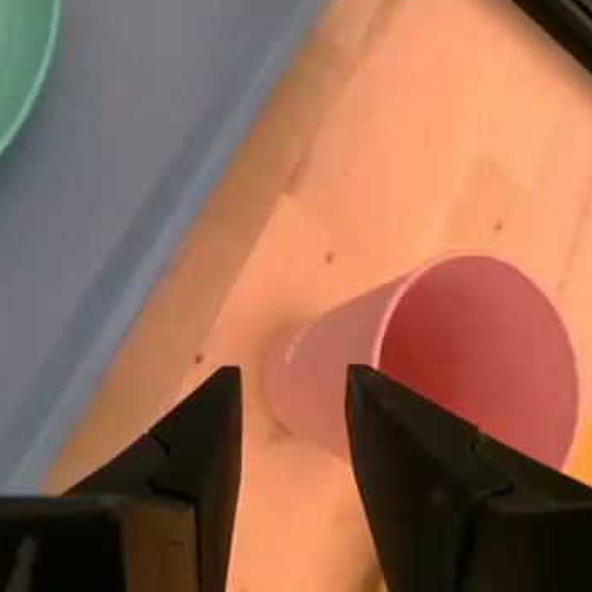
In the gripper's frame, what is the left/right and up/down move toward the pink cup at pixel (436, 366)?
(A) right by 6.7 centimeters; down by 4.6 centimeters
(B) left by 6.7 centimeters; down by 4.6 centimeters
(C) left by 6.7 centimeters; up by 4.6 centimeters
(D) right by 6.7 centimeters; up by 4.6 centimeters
A

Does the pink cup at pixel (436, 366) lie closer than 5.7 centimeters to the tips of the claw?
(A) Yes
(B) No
B

